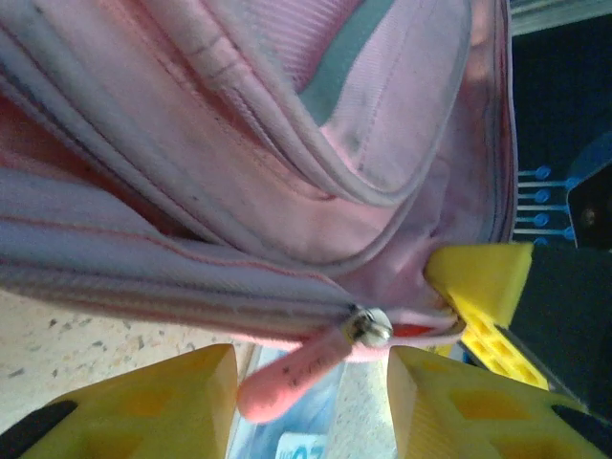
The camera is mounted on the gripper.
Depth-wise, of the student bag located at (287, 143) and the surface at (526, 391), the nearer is the surface at (526, 391).
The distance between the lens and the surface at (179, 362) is 79 millimetres.
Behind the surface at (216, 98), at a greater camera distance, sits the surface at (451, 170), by 106 millimetres.
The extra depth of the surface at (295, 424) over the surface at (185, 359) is 111 millimetres.
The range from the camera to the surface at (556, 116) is 564 millimetres.
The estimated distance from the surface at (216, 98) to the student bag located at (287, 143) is 19 millimetres.
